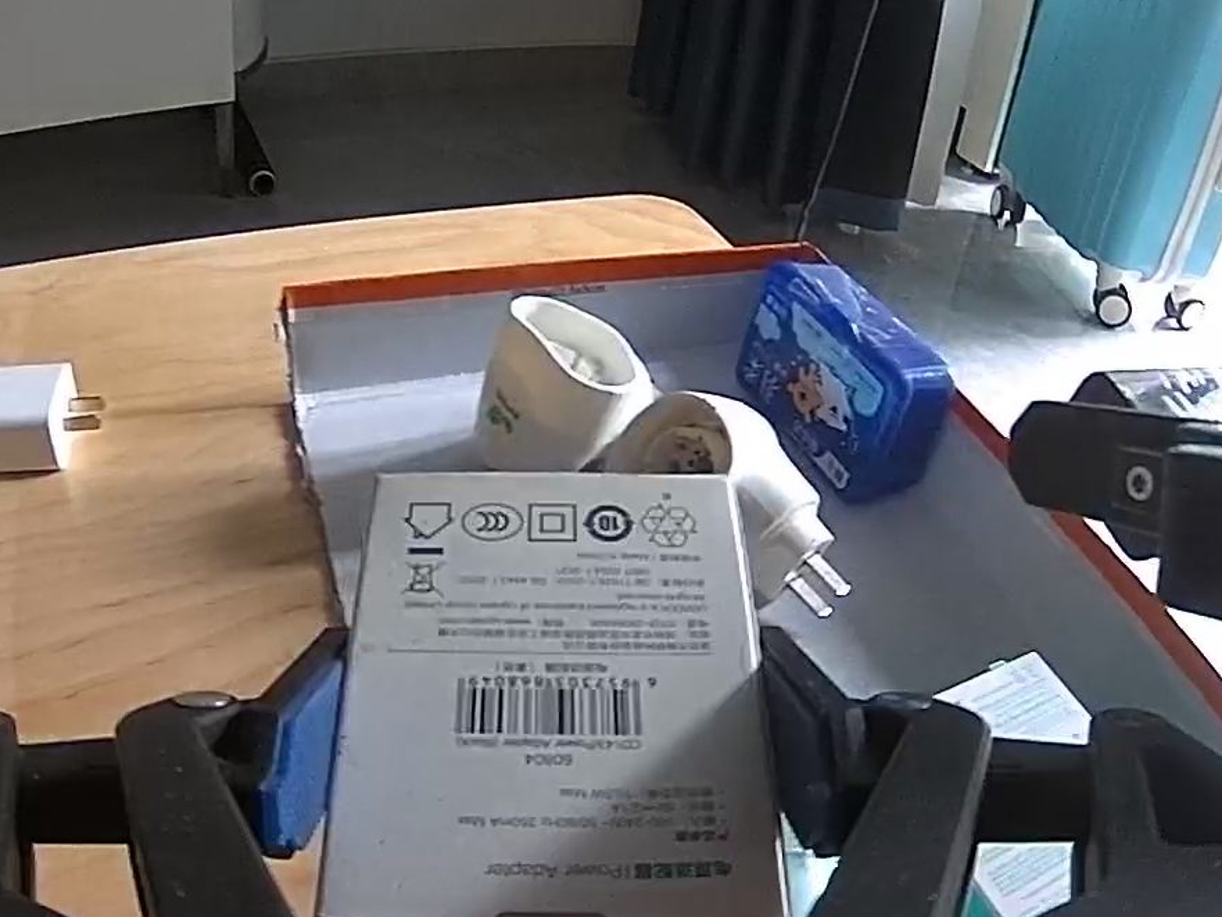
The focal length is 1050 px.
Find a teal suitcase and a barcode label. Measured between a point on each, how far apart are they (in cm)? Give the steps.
Teal suitcase: pixel (1165, 3), depth ≈ 98.9 cm
Barcode label: pixel (533, 705), depth ≈ 12.9 cm
Difference in the image plane ≈ 88.2 cm
Depth difference = 98.9 - 12.9 = 86.0 cm
Total distance = √(difference in the image plane² + depth difference²) = √(88.2² + 86.0²) = 123.2 cm
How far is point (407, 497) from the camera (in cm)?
15.4
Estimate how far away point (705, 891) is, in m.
0.113
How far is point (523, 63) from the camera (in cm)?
151.0
